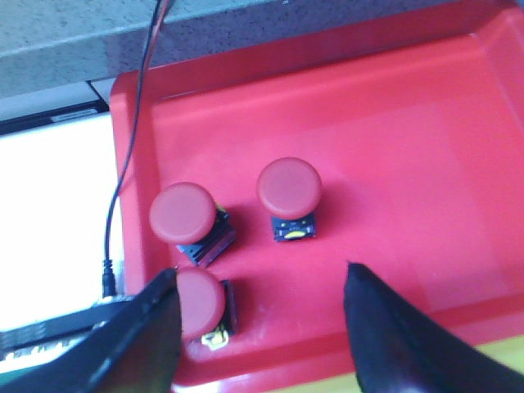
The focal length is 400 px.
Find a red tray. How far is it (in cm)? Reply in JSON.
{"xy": [408, 130], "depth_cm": 32.1}
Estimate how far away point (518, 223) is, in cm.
28.8
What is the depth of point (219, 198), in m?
0.314
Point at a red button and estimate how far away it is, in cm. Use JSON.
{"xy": [182, 213], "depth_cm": 23.1}
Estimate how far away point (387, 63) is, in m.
0.344
